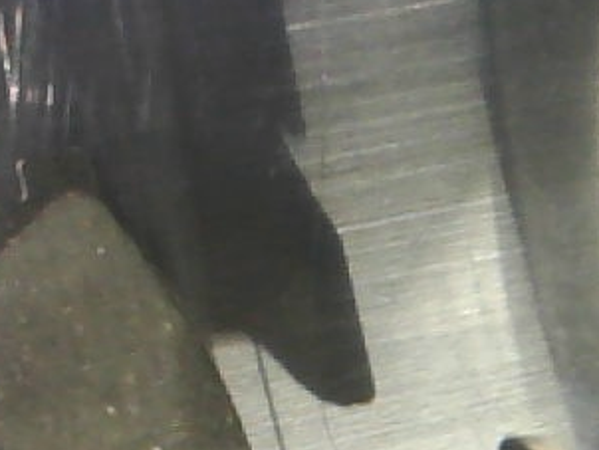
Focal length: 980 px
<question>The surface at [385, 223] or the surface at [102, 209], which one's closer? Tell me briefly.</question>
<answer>Going with the surface at [102, 209].</answer>
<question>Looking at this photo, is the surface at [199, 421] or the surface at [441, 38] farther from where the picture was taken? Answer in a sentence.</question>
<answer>The surface at [441, 38] is further.</answer>
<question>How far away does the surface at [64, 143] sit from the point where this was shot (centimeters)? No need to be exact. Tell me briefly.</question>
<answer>Depth: 14 centimetres.</answer>
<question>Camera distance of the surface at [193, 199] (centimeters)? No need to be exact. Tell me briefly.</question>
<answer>Roughly 15 centimetres from the viewpoint.</answer>
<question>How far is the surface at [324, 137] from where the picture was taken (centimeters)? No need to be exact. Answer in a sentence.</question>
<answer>The depth is 16 centimetres.</answer>
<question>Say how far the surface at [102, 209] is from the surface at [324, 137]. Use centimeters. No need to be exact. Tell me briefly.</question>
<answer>Estimated: 4 centimetres.</answer>
